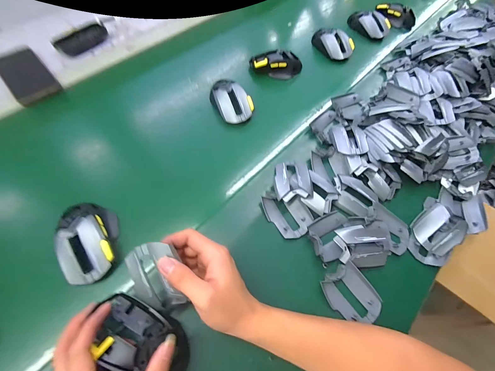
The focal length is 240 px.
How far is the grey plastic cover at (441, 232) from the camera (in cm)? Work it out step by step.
Edges: (448, 208), (414, 258)
True size ≈ 9.3 cm
Size in the image = √((448 - 414)² + (258 - 208)²) = 60 px
Depth = focal length × true size / size in the image = 240 × 9.3 / 60 = 37.2 cm
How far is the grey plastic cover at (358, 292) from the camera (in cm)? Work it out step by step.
Edges: (332, 272), (373, 323)
True size ≈ 8.8 cm
Size in the image = √((373 - 332)² + (323 - 272)²) = 65 px
Depth = focal length × true size / size in the image = 240 × 8.8 / 65 = 32.5 cm
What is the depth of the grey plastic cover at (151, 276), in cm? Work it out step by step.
Edges: (147, 243), (168, 309)
True size ≈ 7.7 cm
Size in the image = √((168 - 147)² + (309 - 243)²) = 69 px
Depth = focal length × true size / size in the image = 240 × 7.7 / 69 = 26.8 cm
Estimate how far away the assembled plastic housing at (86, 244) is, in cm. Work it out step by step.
Edges: (86, 202), (86, 284)
True size ≈ 11.1 cm
Size in the image = 284 - 202 = 82 px
Depth = focal length × true size / size in the image = 240 × 11.1 / 82 = 32.5 cm
